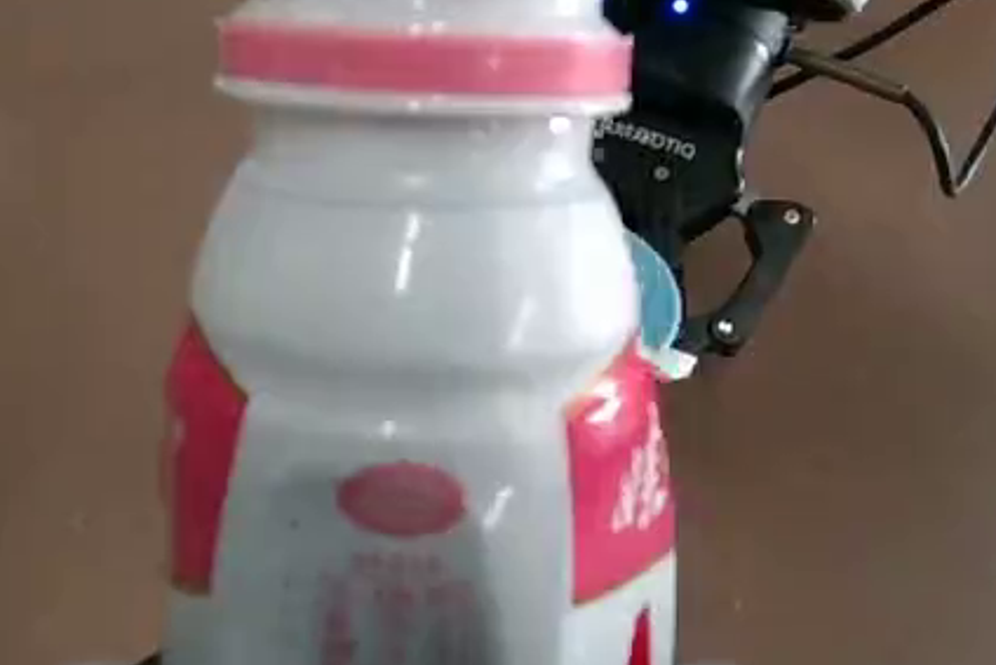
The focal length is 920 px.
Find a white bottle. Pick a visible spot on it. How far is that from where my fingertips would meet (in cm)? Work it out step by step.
Where the fingertips would meet: pixel (428, 597), depth ≈ 15.6 cm
White bottle: pixel (416, 647), depth ≈ 8.2 cm
Ahead = object depth − fingertip depth = 8.2 − 15.6 = -7.4 cm
Right of the fingertips ≈ 0.3 cm
Down from the fingertips ≈ -2.0 cm
Total distance = √(ahead² + right² + down²) = √((-7.4)² + 0.3² + (-2.0)²) = 7.7 cm
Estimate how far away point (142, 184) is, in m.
0.420
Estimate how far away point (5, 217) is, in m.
0.393
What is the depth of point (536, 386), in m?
0.079
